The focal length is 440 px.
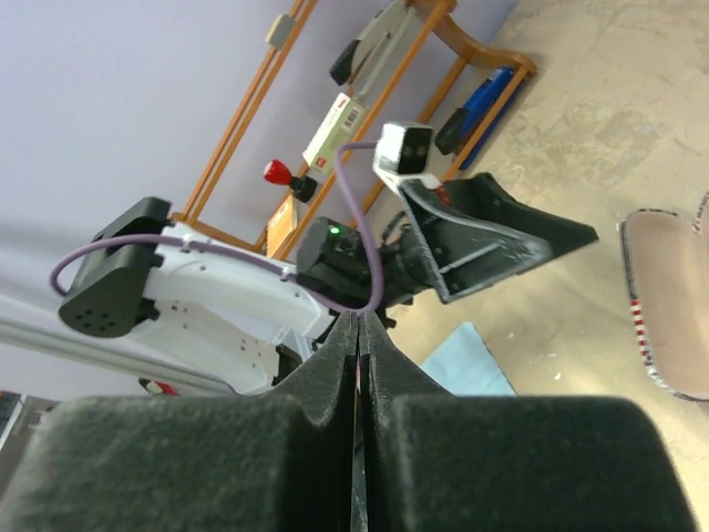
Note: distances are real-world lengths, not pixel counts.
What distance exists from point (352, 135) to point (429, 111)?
0.201 meters

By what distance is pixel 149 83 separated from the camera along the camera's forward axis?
0.650 meters

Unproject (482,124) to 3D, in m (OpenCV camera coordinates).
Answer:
(0.169, -0.207, 0.609)

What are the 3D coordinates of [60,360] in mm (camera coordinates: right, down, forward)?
(-695, 205, 991)

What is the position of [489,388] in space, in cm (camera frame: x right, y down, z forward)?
(13.8, 12.6, 47.0)

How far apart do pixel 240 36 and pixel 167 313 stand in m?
0.448

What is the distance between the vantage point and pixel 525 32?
657 millimetres

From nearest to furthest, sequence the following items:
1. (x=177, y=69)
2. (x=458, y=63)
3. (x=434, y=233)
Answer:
(x=434, y=233) → (x=177, y=69) → (x=458, y=63)

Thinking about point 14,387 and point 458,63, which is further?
point 14,387

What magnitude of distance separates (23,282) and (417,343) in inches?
27.87

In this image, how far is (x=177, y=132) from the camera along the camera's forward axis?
0.695 meters

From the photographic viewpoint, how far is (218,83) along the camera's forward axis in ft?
2.216

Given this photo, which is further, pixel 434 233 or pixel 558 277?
pixel 558 277

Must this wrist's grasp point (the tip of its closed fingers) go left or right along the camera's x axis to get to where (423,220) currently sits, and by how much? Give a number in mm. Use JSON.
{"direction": "right", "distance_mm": 48}

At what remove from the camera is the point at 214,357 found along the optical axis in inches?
19.90

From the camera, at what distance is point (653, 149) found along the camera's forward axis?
42.3 centimetres

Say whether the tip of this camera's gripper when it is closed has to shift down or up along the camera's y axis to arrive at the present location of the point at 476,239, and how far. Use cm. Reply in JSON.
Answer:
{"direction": "up", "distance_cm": 3.9}

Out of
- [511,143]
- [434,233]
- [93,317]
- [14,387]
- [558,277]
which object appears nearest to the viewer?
[434,233]

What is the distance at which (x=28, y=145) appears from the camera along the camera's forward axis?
0.653m

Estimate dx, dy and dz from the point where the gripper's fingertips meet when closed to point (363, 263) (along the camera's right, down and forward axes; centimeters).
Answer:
(0.3, -2.4, 24.6)

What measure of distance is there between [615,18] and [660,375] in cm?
43.8

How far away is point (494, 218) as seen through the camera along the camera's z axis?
392 mm

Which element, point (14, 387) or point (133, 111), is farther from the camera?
point (14, 387)

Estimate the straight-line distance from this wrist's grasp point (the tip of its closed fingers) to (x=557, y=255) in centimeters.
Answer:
26.2

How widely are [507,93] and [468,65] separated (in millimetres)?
168

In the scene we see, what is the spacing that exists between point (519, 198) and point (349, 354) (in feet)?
1.620

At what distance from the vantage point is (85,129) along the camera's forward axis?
660mm
